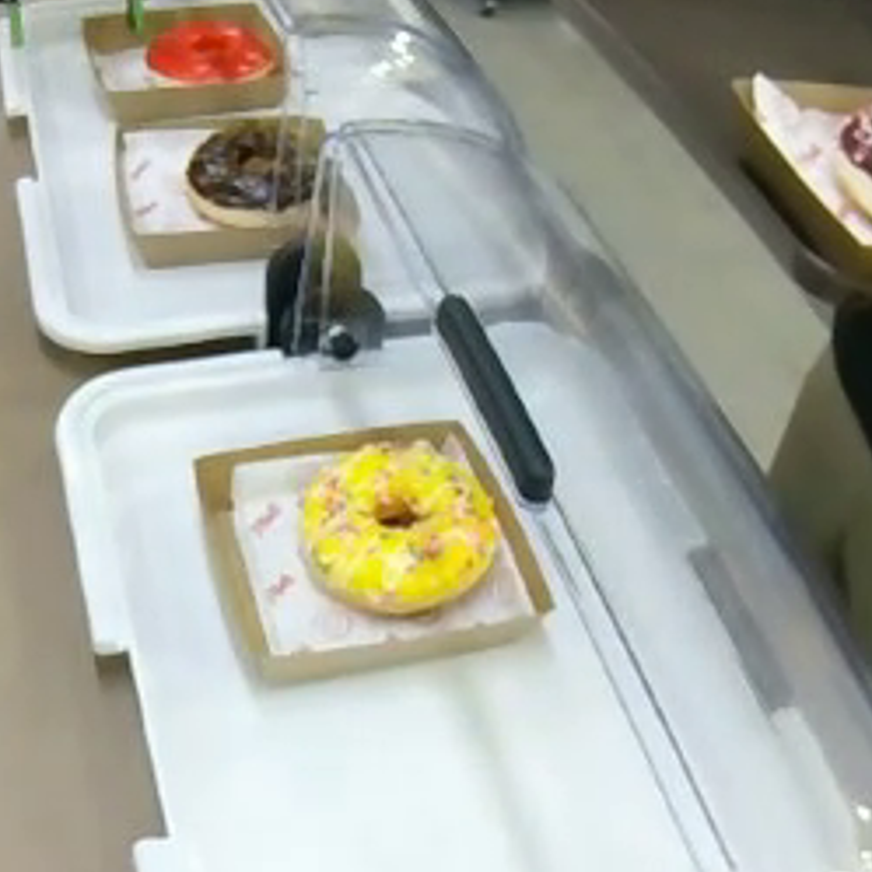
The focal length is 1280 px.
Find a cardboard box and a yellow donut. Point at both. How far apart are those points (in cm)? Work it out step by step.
Cardboard box: pixel (418, 639), depth ≈ 57.2 cm
Yellow donut: pixel (397, 523), depth ≈ 61.0 cm
Offset in the image plane ≈ 5.5 cm
Depth offset = 61.0 - 57.2 = 3.8 cm
Total distance = √(offset in the image plane² + depth offset²) = √(5.5² + 3.8²) = 6.7 cm
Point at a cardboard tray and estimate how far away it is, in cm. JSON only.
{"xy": [169, 103], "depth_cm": 85.3}
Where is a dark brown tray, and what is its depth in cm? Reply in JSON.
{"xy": [730, 8], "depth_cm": 59.8}
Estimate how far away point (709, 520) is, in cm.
41.3
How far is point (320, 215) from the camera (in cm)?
63.7
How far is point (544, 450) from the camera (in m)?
0.401
